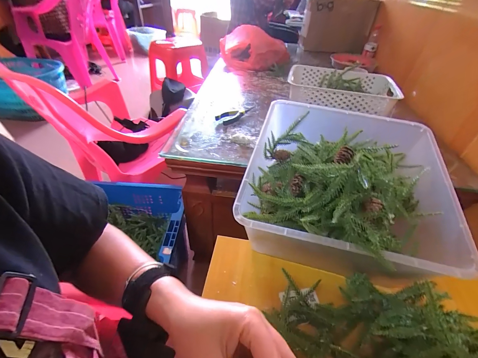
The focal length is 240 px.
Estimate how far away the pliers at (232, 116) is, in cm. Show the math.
Edges: (215, 119), (253, 106)
Real size parallel to the image plane ≈ 12.9 cm
Apparent size = √((253 − 215)² + (119 − 106)²) = 40 px
Depth = focal length × real size ÷ apparent size = 240 × 12.9 ÷ 40 = 77.4 cm
